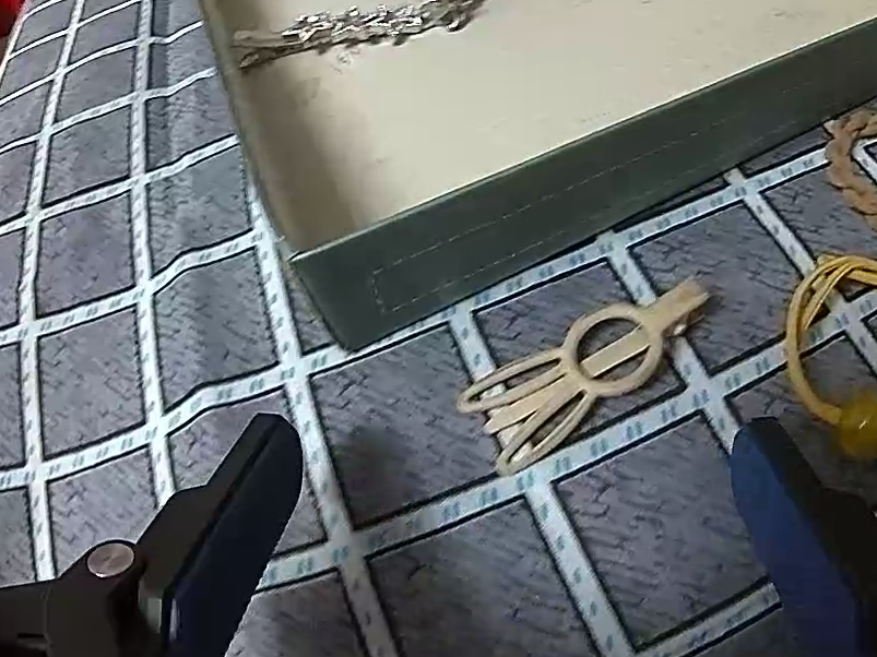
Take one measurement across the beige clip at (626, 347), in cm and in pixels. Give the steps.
Actual size ≈ 5.2 cm
Edges: (489, 431), (708, 298)
Size in pixels = sqrt((708 - 489)^2 + (431 - 298)^2) = 256 px
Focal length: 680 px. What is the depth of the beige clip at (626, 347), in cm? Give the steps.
Depth = focal length * actual size / size in pixels = 680 * 5.2 / 256 = 13.8 cm
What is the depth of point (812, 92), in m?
0.159
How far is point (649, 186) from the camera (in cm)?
15.3
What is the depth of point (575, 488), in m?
0.122
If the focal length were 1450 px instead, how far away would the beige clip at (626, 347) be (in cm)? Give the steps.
Depth = focal length * actual size / size in pixels = 1450 * 5.2 / 256 = 29.5 cm
